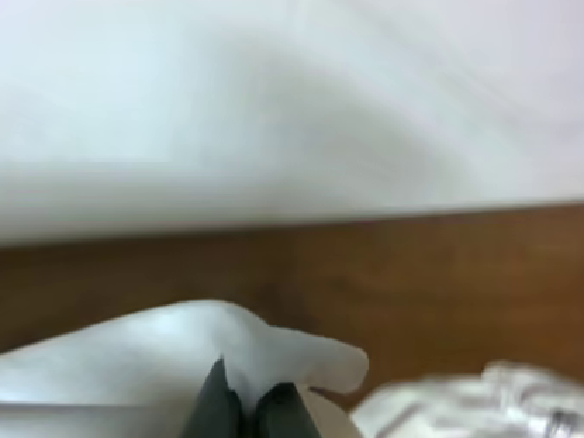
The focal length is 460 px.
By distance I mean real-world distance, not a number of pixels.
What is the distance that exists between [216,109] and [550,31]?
0.777 feet

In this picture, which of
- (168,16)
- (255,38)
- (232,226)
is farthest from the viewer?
(232,226)

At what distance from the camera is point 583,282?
0.487 meters

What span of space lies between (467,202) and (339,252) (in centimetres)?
15.2

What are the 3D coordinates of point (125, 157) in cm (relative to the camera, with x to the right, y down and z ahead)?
(-13.7, -5.1, 36.8)

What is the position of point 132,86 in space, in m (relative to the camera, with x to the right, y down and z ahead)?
(-0.111, -0.092, 0.310)

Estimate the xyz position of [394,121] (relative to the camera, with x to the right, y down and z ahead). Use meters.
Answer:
(0.083, -0.079, 0.382)

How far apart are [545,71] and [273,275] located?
0.929ft

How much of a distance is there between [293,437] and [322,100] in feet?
1.023

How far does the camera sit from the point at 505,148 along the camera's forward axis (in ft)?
1.424

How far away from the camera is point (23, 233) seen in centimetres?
43.8

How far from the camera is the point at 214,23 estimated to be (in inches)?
11.05

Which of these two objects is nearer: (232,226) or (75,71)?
(75,71)

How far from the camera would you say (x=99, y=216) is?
1.422ft

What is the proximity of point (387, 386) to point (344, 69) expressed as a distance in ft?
0.885

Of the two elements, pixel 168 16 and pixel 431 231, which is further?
pixel 431 231

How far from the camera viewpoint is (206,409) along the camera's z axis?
70mm

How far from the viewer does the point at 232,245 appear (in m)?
0.470

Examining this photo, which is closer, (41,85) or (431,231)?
(41,85)

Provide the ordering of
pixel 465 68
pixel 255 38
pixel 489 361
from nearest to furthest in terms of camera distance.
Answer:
pixel 255 38 < pixel 465 68 < pixel 489 361

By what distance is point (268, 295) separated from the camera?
44.5 centimetres

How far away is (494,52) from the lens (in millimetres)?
336

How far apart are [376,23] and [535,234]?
330 mm
